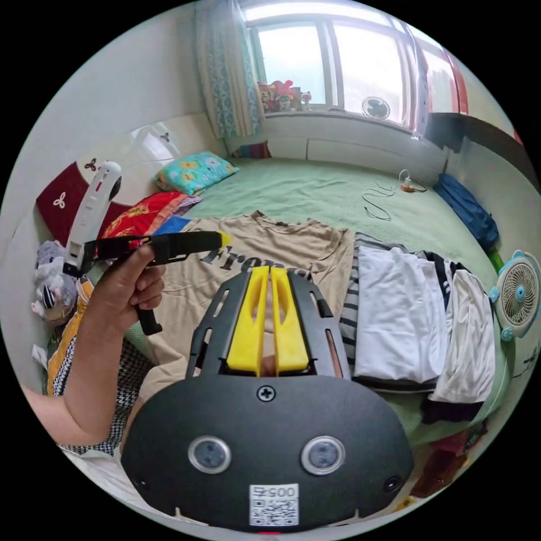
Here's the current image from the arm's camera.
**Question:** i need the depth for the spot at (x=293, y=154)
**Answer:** 115.5 cm

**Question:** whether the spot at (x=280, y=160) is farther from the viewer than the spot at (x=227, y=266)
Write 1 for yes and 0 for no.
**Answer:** 1

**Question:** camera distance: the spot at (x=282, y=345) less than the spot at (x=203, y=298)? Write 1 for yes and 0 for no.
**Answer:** 1

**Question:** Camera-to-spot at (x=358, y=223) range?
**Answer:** 49.3 cm

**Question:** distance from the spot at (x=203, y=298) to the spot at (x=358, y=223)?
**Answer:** 55.5 cm

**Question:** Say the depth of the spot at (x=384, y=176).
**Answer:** 87.2 cm

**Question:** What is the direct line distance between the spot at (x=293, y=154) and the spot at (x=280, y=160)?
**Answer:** 13.6 cm

